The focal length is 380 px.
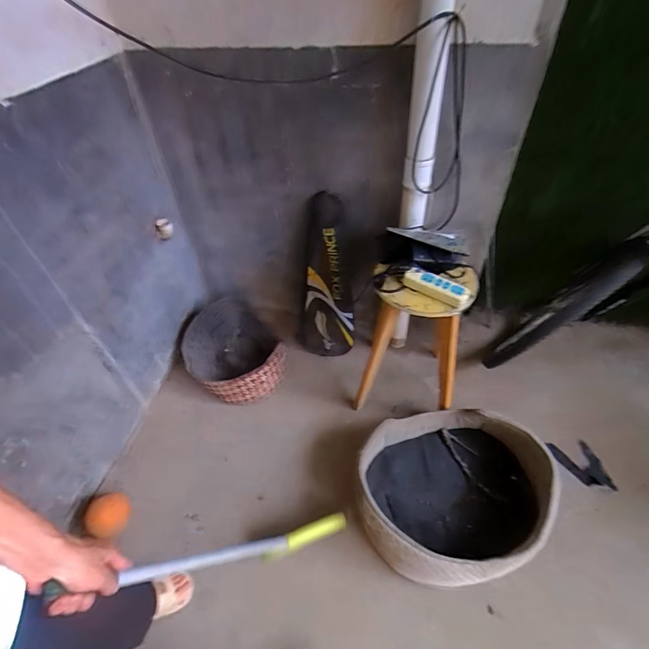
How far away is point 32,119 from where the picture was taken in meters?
0.939

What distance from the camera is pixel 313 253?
1.405 m

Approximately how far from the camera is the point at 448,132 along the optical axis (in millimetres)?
964

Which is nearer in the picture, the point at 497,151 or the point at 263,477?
the point at 497,151

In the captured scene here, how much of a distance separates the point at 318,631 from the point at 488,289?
1.180m

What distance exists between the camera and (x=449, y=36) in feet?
2.591

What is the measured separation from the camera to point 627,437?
120.0 centimetres

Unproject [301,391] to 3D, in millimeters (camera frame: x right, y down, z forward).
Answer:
(-87, 256, 1476)

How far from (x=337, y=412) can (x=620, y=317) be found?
118.6 cm

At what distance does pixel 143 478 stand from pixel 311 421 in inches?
23.04

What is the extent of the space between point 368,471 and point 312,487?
0.605 feet

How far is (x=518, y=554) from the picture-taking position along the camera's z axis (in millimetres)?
956

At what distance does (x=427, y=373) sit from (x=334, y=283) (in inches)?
19.75

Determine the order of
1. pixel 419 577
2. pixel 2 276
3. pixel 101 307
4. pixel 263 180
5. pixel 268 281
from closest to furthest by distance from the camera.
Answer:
pixel 2 276
pixel 419 577
pixel 101 307
pixel 263 180
pixel 268 281

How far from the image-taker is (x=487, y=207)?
1097 mm

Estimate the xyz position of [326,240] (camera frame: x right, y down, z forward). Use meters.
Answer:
(0.008, -0.290, 1.326)

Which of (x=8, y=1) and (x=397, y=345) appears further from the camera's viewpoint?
(x=397, y=345)

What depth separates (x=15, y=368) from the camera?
0.948m

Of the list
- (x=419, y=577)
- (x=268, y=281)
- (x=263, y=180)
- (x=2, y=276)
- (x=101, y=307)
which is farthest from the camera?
(x=268, y=281)

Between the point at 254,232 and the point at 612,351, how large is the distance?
1451 mm

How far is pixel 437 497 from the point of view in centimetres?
117.0

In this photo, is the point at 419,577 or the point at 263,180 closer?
the point at 419,577

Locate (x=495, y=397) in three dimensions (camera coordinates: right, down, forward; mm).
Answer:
(604, 257, 1355)
